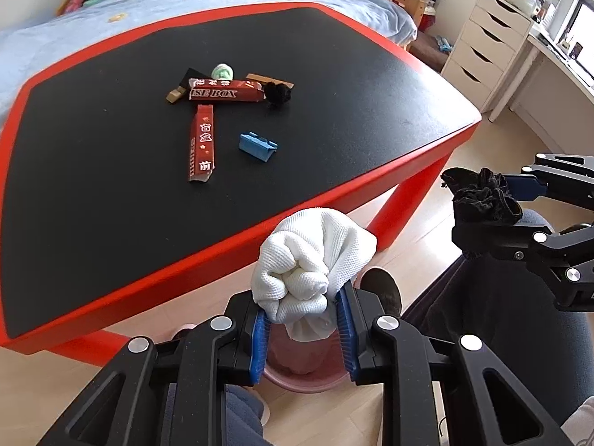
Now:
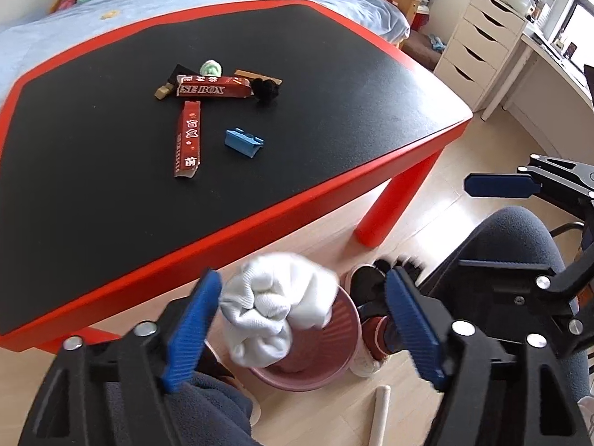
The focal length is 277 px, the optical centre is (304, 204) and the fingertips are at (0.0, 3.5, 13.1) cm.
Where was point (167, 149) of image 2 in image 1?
[180, 153]
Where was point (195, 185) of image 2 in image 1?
[209, 189]
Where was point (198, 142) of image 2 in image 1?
[212, 146]
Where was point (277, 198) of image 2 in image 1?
[291, 202]
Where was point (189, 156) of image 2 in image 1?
[203, 160]
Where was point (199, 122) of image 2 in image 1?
[212, 126]
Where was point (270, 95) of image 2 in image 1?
[282, 99]
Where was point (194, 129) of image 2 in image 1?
[208, 133]
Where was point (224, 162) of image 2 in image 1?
[239, 166]
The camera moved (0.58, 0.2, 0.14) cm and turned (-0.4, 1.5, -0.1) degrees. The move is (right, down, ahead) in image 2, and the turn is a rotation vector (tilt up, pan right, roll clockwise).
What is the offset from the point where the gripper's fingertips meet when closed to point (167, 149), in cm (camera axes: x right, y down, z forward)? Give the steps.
In image 1: (180, 153)
Lens distortion: too large to triangulate
Estimated depth ~ 23.7 cm
Right of the camera ~ -13.0 cm
Down from the camera ~ -5.2 cm
From the fingertips = (right, down, depth) - fingertips = (-13.0, -5.2, 23.7) - (0.0, 3.5, 13.1) = (-13.0, -8.7, 10.6) cm
Is that point where the fingertips would close? no
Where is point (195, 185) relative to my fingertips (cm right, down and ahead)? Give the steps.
In image 1: (209, 189)
Lens distortion: small
Without the rotation = (209, 189) rotated by (0.4, -1.5, 0.1) degrees = (201, 187)
Parallax in x = 201 - 195 = 6 px, too small to triangulate
Estimated depth ~ 22.2 cm
Right of the camera ~ -9.2 cm
Down from the camera ~ -1.6 cm
From the fingertips = (right, down, depth) - fingertips = (-9.2, -1.6, 22.2) - (0.0, 3.5, 13.1) = (-9.2, -5.1, 9.1) cm
Is that point where the fingertips would close? no
